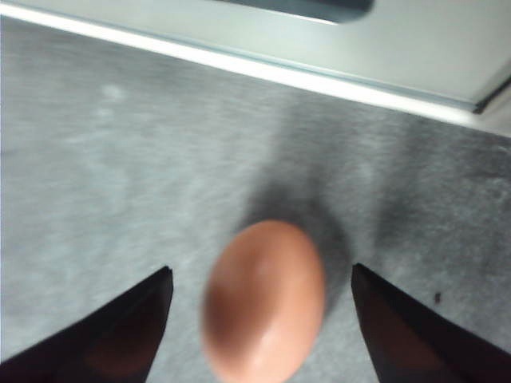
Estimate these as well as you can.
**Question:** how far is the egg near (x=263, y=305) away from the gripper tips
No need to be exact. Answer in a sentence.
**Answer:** The distance from the fingertips to the egg near (x=263, y=305) is 1 centimetre.

